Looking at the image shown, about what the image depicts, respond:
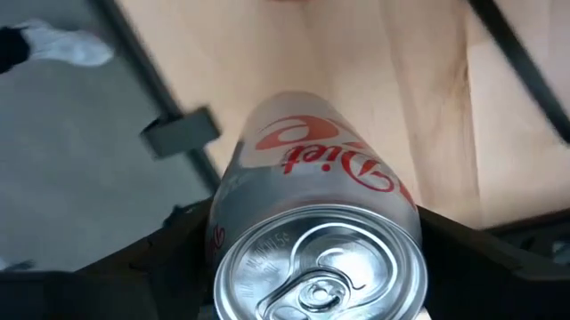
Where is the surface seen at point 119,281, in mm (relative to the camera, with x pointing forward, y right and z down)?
(52, -29, 22)

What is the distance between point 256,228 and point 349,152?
34mm

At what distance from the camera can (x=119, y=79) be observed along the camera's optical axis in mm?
824

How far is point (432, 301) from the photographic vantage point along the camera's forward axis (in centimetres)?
8.3

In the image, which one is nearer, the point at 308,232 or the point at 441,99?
the point at 308,232

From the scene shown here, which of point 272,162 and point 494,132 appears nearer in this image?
point 272,162

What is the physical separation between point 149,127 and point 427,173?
0.22 m

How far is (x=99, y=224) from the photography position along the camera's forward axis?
1121mm

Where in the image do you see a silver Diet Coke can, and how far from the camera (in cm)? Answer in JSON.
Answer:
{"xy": [311, 178], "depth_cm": 7.1}

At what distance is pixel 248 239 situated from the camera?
0.07m

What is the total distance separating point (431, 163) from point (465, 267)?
0.17 m

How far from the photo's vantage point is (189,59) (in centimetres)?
19.4

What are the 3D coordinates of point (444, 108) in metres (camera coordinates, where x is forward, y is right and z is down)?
(0.202, 0.114, -0.037)

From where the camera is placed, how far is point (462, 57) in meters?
0.18

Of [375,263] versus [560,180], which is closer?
[375,263]

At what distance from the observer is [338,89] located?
199mm

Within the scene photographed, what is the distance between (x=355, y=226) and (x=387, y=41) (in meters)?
0.15

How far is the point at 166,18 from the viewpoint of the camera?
0.18 m
